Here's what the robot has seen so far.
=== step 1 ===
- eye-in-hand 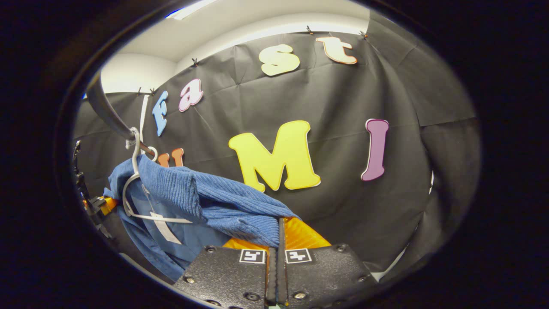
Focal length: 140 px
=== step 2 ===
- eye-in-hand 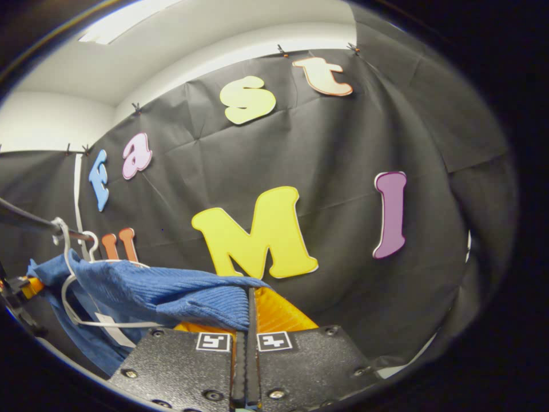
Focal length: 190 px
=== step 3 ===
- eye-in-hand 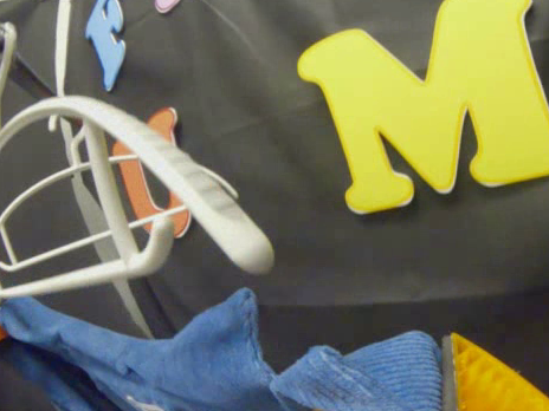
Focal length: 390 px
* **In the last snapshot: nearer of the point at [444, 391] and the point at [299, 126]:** The point at [444, 391].
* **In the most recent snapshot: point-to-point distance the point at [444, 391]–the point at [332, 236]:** 511 mm.
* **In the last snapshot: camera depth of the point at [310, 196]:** 607 mm.
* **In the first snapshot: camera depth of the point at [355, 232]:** 528 mm.
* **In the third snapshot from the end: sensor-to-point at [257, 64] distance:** 563 mm.
